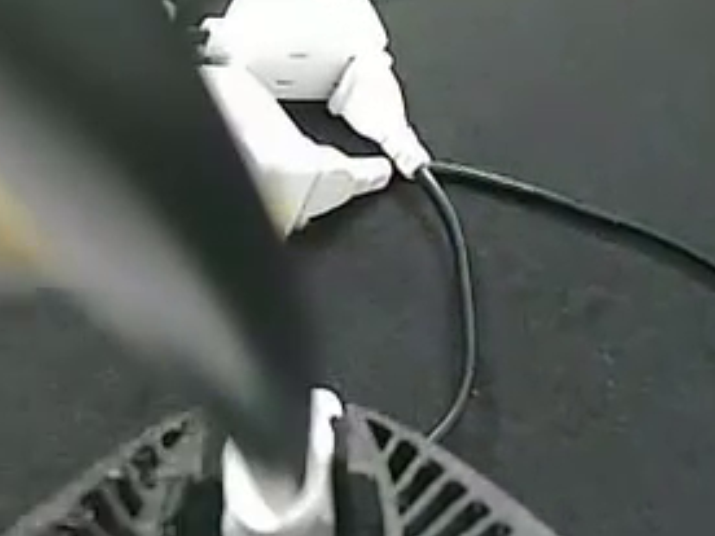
**The white plug at 275,516 is how far from the camera?
(A) 117 millimetres
(B) 63 millimetres**
(A)

**How far is the spot at pixel 387,236 from me, looking through this camera?
(A) 338 millimetres
(B) 767 millimetres
(C) 1155 millimetres
(D) 509 millimetres**
(A)

**dist the white plug at 275,516 to the spot at pixel 532,146?
(A) 192 millimetres
(B) 388 millimetres
(C) 552 millimetres
(D) 273 millimetres**
(D)

**From where the camera stands, is the spot at pixel 490,472 or the spot at pixel 687,81 closer?
(A) the spot at pixel 490,472
(B) the spot at pixel 687,81**
(A)

**Need to know if the spot at pixel 667,146 is further from the camera than the spot at pixel 524,343.
(A) Yes
(B) No**
(A)

**Any idea how far the spot at pixel 687,81 is from the spot at pixel 524,343?
(A) 143 millimetres
(B) 101 millimetres**
(A)

**Would you say the spot at pixel 534,293 lies more than 200 millimetres from where the camera is?
(A) Yes
(B) No**
(A)

**How far is the spot at pixel 387,236 to the spot at pixel 667,146?
(A) 53 millimetres
(B) 112 millimetres
(C) 234 millimetres**
(B)

